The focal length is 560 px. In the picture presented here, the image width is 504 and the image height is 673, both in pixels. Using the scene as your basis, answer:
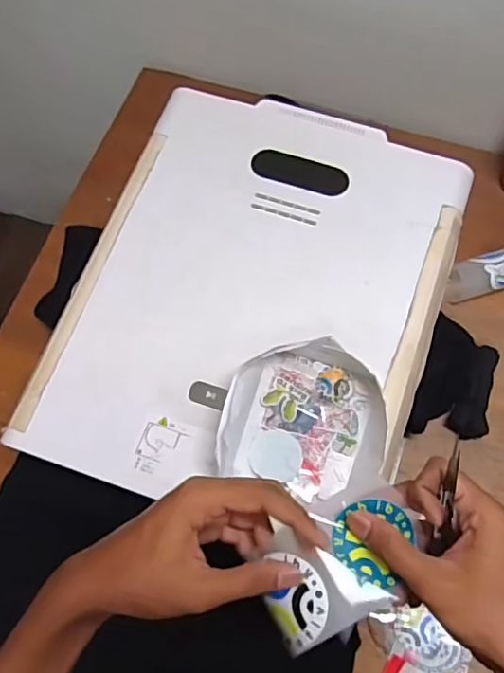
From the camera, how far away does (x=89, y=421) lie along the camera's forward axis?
0.60 meters

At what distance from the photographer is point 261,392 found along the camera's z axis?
592 millimetres

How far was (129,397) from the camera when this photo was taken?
0.61 meters

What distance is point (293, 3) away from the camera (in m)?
1.09

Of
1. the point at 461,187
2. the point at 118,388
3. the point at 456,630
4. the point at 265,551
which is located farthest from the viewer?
the point at 461,187

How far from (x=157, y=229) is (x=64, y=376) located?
0.21 m

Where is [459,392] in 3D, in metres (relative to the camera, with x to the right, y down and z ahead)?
(0.278, 0.075, 0.739)

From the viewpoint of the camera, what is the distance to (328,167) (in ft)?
2.32

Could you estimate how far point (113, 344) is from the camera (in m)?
0.64

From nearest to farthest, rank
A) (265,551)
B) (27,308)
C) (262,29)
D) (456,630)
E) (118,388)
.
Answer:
(456,630) < (265,551) < (118,388) < (27,308) < (262,29)

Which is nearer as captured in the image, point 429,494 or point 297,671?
point 429,494

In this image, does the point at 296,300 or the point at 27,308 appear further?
the point at 27,308

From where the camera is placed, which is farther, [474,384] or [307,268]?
[474,384]

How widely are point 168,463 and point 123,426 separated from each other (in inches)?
2.50

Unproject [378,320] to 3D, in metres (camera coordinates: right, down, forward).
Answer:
(0.143, -0.017, 0.634)

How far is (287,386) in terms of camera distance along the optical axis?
1.931 feet

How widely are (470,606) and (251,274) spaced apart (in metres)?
0.44

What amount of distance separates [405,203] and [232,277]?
0.23 m

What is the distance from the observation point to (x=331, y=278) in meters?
0.66

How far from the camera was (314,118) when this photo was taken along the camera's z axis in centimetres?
74.2

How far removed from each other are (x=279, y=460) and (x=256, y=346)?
13.6 cm

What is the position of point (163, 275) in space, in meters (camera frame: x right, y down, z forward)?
(-0.104, -0.071, 0.670)

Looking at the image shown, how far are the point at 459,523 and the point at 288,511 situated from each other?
0.11 meters
